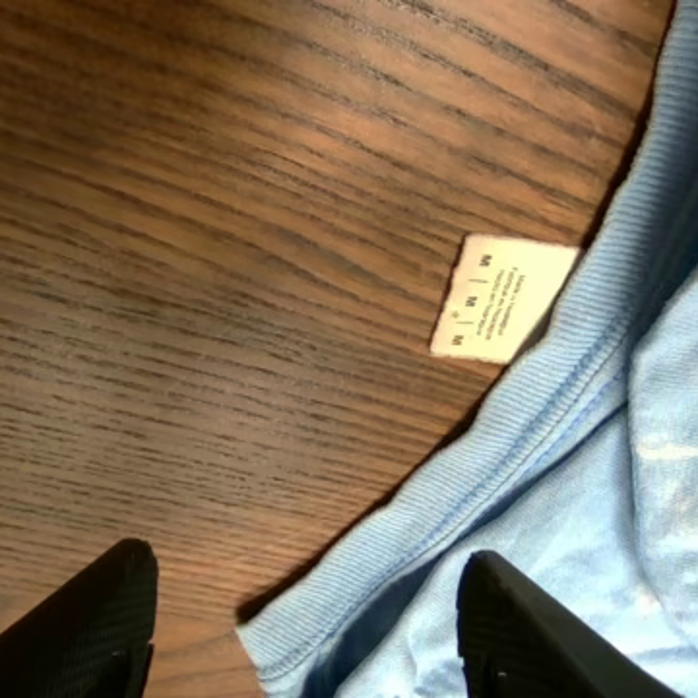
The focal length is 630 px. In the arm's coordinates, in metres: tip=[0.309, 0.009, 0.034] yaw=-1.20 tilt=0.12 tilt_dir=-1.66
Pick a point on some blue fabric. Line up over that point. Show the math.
Blue fabric: at (687, 466)
Going straight down, the gripper lands at: (287, 409)
Error right in the picture ≈ 0.097 m
Error up in the picture ≈ -0.023 m
Picture right, in the arm's axes = (cos(yaw), sin(yaw)) = (cos(-1.20), sin(-1.20)) = (0.362, -0.932)
Picture up, in the arm's axes = (-sin(yaw), cos(yaw)) = (0.932, 0.362)
Move = error right × picture right + error up × picture up = 0.097 × (0.362, -0.932) + (-0.023) × (0.932, 0.362) = (0.014, -0.099) m
Target = tip + move = (0.309, 0.009) + (0.014, -0.099) = (0.323, -0.090) m
Distance to move = √(0.014² + (-0.099)²) = 0.100 m
Already lined up (within 0.02 m)? 0.100 ≥ 0.02, so no
